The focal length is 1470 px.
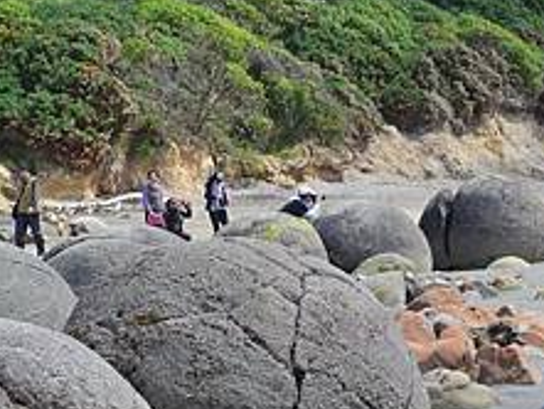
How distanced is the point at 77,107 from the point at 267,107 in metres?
6.63

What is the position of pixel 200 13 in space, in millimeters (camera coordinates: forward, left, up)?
(36160, 1729, 4657)

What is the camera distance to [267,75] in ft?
114

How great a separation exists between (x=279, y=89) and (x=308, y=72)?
121 inches

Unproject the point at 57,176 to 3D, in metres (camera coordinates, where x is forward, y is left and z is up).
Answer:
(27.47, 3.91, 0.52)

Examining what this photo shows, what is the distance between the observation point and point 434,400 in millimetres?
8400

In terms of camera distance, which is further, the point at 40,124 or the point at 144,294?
the point at 40,124

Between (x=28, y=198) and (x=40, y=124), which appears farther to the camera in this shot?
(x=40, y=124)

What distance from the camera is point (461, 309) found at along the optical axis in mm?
11428

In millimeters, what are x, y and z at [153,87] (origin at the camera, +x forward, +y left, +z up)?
(29809, 2353, 2346)

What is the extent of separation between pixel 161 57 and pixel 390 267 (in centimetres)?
1594

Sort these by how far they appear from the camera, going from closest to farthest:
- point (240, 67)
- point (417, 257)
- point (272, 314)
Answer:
point (272, 314) < point (417, 257) < point (240, 67)

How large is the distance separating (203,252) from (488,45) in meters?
36.6

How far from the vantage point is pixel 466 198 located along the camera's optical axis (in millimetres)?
18242

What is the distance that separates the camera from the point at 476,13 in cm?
5055

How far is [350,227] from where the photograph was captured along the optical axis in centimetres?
1693

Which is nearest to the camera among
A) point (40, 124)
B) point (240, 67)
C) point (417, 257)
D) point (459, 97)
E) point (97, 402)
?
point (97, 402)

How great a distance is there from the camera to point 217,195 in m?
21.3

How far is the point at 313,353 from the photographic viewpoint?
699 cm

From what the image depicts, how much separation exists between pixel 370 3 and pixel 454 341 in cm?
3593

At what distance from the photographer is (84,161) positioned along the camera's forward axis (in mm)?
27829

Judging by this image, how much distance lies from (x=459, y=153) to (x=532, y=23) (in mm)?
14607

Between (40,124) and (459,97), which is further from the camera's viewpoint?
(459,97)
